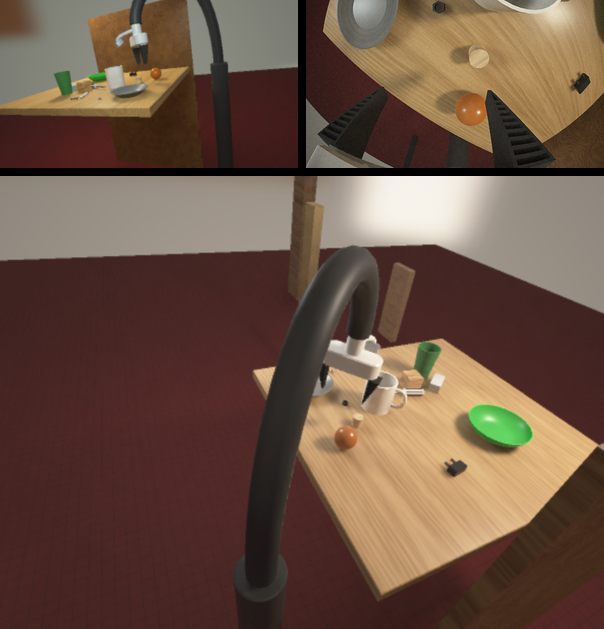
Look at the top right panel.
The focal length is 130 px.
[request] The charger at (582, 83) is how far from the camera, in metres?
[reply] About 0.173 m
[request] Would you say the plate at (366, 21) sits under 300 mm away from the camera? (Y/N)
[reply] Y
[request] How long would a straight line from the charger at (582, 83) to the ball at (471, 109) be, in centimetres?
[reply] About 25.9 cm
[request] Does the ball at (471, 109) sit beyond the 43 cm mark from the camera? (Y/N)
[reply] N
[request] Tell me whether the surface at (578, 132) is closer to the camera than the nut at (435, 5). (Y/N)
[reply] N
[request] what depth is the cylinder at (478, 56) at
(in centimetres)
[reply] About 15.8 cm
